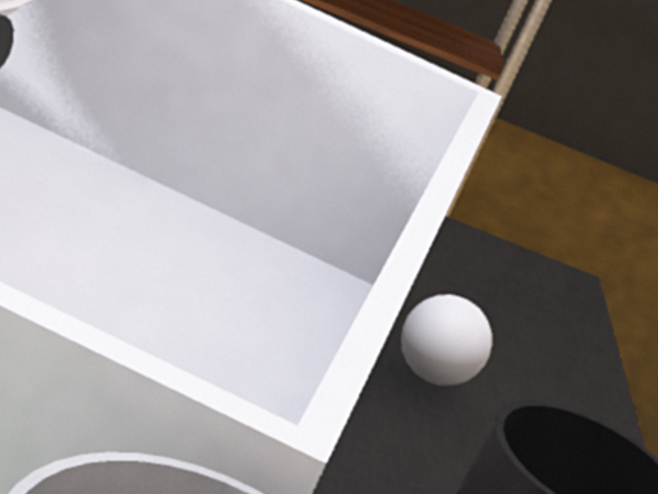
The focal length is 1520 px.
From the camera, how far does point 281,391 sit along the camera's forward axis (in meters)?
0.656

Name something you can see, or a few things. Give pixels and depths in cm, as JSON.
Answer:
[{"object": "ball", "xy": [446, 339], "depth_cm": 70.0}]

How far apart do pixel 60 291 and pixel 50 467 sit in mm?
315

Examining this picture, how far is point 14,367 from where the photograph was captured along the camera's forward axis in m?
0.397

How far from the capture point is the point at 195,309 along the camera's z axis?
2.266 feet

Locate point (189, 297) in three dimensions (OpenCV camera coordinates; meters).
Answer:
(-0.064, 0.023, 0.699)

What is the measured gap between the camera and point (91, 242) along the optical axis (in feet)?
2.326

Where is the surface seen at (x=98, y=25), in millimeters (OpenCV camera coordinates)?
(-118, -113, 777)

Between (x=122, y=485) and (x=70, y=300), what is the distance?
11.65 inches

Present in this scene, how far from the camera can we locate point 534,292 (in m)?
0.878

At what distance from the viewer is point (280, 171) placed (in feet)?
2.564

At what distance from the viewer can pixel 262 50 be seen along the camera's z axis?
2.502ft

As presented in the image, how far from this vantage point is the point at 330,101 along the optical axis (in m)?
0.763
